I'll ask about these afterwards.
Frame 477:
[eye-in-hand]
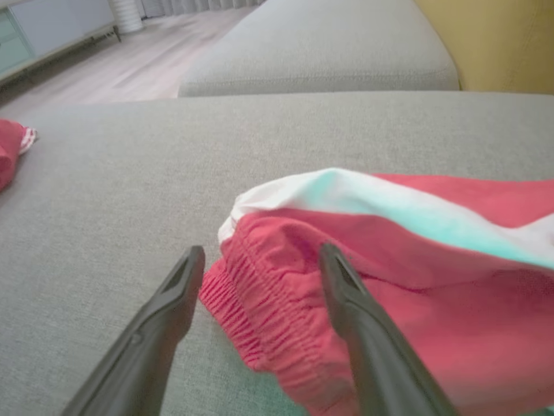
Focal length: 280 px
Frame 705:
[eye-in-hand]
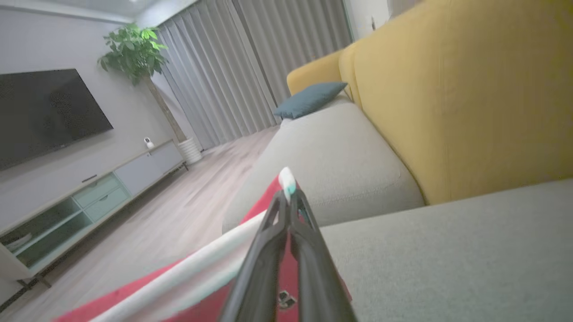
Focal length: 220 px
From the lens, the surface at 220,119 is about 391 cm away.
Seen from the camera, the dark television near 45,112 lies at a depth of 194 cm.
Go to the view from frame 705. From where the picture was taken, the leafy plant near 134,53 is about 277 cm away.
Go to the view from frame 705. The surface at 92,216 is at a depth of 188 cm.
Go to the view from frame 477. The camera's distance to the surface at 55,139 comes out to 35 cm.
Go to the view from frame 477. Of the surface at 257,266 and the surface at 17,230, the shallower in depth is the surface at 257,266.
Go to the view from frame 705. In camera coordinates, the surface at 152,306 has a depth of 10 cm.
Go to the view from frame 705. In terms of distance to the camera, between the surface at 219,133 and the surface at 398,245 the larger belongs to the surface at 219,133.
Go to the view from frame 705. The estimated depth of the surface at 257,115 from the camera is 376 cm.
